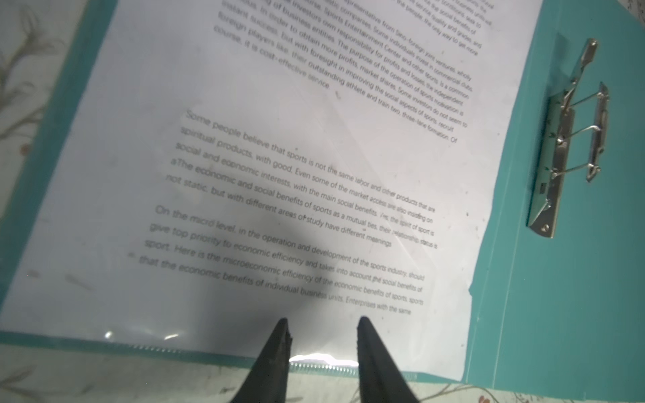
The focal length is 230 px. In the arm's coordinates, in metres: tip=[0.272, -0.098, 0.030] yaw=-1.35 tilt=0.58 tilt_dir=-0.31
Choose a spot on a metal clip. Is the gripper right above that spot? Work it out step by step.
Metal clip: at (561, 116)
Where the gripper would land: (309, 313)
Error right in the image ≈ 0.186 m
Error up in the image ≈ 0.110 m
Image right, in the arm's axes = (cos(yaw), sin(yaw)) = (cos(-1.35), sin(-1.35)) = (0.219, -0.976)
Image up, in the arm's axes = (-sin(yaw), cos(yaw)) = (0.976, 0.219)
Move = error right * image right + error up * image up = 0.186 * (0.219, -0.976) + 0.110 * (0.976, 0.219) = (0.148, -0.157) m
New position = tip + move = (0.272, -0.098) + (0.148, -0.157) = (0.420, -0.255) m
Distance to move = sqrt(0.148^2 + (-0.157)^2) = 0.216 m
Lined up (within 0.02 m)? 0.216 >= 0.02, so no
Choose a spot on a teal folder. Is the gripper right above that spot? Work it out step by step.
Teal folder: at (556, 338)
Where the gripper would land: (309, 313)
Error right in the image ≈ 0.196 m
Error up in the image ≈ -0.044 m
Image right, in the arm's axes = (cos(yaw), sin(yaw)) = (cos(-1.35), sin(-1.35)) = (0.219, -0.976)
Image up, in the arm's axes = (-sin(yaw), cos(yaw)) = (0.976, 0.219)
Move = error right * image right + error up * image up = 0.196 * (0.219, -0.976) + (-0.044) * (0.976, 0.219) = (0.000, -0.201) m
New position = tip + move = (0.272, -0.098) + (0.000, -0.201) = (0.272, -0.299) m
Distance to move = sqrt(0.000^2 + (-0.201)^2) = 0.201 m
Lined up (within 0.02 m)? 0.201 >= 0.02, so no
